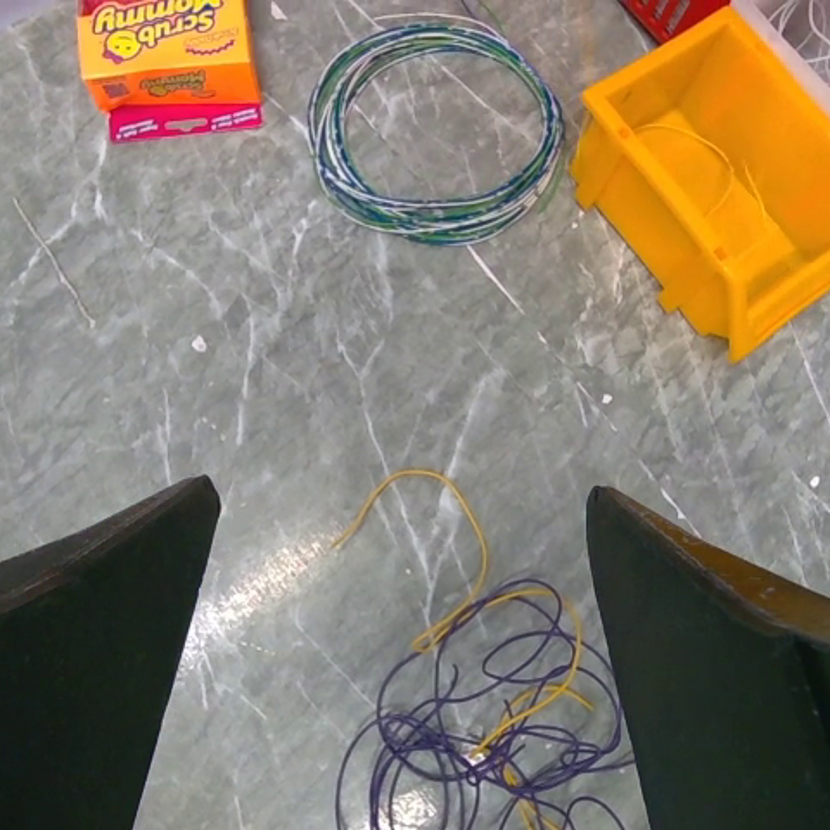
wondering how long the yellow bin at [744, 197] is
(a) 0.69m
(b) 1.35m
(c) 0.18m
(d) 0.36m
c
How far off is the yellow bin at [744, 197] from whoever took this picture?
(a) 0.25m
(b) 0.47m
b
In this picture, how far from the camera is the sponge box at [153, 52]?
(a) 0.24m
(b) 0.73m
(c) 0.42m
c
